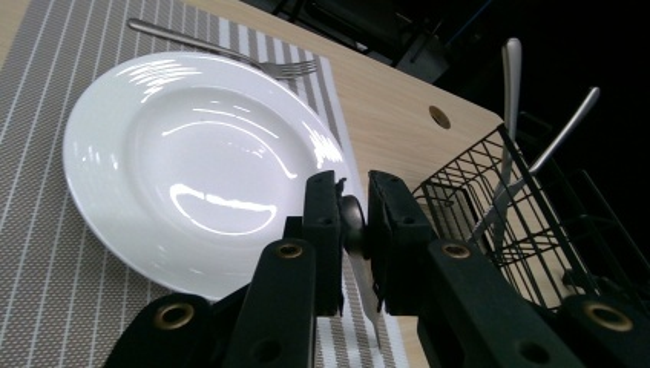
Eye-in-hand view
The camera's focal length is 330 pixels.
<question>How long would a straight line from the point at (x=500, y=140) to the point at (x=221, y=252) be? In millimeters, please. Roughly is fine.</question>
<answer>about 602 millimetres</answer>
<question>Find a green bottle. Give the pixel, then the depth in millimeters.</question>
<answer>I can't see the green bottle here.</answer>
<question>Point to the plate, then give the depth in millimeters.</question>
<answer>(x=190, y=154), 263 millimetres</answer>
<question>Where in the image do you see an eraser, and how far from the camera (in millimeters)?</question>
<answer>I can't spot any eraser.</answer>
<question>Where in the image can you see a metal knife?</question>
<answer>(x=353, y=230)</answer>
